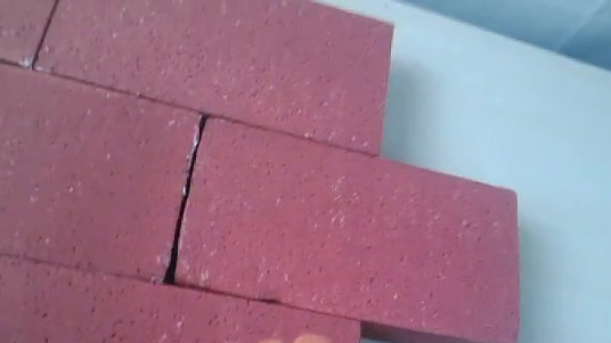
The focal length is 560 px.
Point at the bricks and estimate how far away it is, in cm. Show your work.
Location: (333, 227)
Edge pixels: (187, 201), (519, 282)
Size in pixels = sqrt((519 - 187)**2 + (282 - 201)**2) = 342 px
Physical size ~ 23.4 cm
Distance from the camera = focal length * physical size / size in pixels = 560 * 23.4 / 342 = 38.3 cm
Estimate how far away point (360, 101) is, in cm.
41.2
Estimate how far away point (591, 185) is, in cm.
50.3
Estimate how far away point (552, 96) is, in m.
0.525
